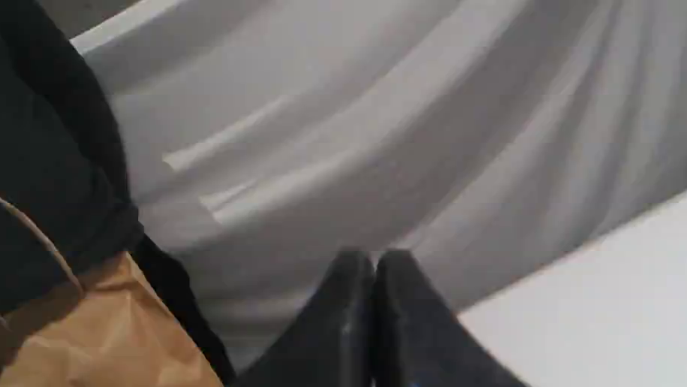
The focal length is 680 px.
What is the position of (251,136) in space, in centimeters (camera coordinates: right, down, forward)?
(-13.1, -8.2, 97.8)

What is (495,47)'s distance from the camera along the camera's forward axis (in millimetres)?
1079

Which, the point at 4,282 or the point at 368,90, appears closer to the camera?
the point at 4,282

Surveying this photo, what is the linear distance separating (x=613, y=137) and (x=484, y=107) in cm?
25.8

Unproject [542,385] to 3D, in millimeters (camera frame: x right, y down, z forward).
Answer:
(156, 150, 547)

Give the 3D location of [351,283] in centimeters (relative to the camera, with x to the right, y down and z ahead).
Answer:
(0.1, 1.3, 10.2)

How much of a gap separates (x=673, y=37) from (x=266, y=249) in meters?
0.781

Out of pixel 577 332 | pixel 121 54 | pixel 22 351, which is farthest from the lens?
pixel 121 54

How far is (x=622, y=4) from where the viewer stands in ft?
3.710

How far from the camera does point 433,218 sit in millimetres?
1209

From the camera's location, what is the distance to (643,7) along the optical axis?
3.736ft

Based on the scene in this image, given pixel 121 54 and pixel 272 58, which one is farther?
pixel 272 58

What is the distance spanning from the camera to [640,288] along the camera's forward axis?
581 millimetres

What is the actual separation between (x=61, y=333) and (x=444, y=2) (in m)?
0.760

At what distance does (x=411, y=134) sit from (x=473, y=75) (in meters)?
0.138

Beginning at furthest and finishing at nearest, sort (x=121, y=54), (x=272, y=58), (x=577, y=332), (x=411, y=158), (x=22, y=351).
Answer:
(x=411, y=158)
(x=272, y=58)
(x=121, y=54)
(x=577, y=332)
(x=22, y=351)

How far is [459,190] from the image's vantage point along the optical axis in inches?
47.09

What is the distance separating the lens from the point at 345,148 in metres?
1.062

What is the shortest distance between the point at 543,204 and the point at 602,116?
0.188 meters

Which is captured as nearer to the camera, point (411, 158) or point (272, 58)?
point (272, 58)

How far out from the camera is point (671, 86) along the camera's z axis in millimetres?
1174

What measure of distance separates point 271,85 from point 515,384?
916mm

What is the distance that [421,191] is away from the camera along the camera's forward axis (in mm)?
1161
